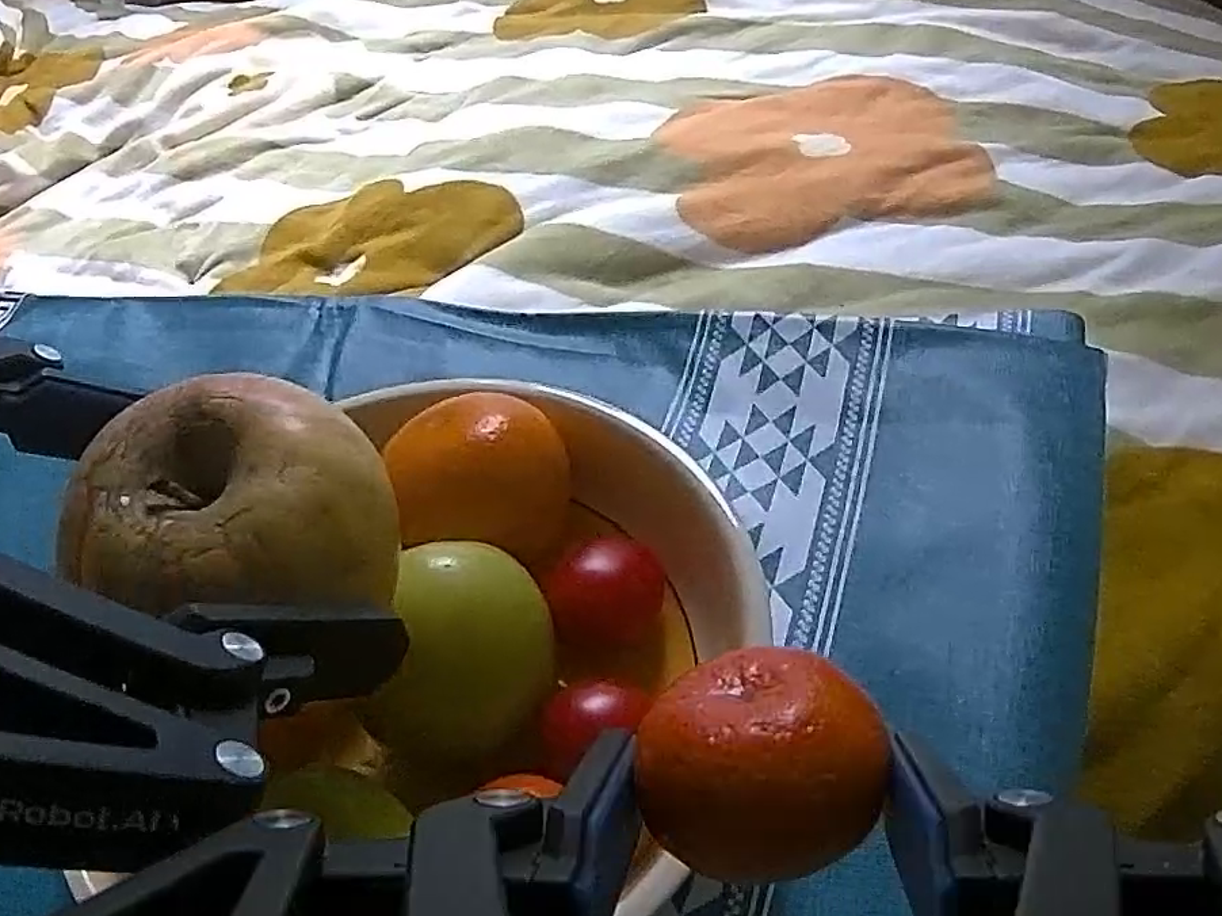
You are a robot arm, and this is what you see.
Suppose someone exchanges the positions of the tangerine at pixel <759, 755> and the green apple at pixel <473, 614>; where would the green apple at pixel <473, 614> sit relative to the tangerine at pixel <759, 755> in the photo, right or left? right
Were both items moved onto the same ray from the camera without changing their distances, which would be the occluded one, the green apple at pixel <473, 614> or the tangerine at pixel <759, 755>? the green apple
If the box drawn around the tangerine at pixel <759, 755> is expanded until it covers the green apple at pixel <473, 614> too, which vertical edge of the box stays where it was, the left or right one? right
